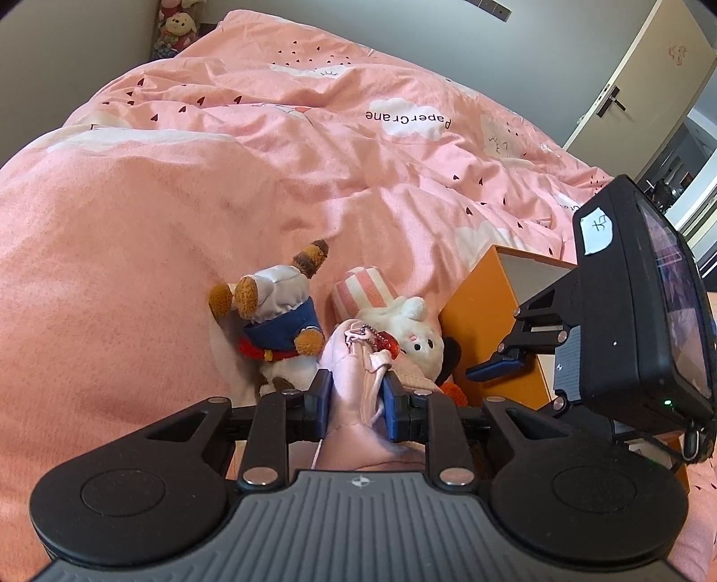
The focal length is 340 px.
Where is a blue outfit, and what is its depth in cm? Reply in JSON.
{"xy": [277, 334], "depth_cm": 18.2}
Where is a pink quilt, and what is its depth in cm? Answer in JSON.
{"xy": [280, 136], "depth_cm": 33.5}
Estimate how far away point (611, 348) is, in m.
0.07
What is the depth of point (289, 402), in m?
0.10
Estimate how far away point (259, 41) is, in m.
0.63
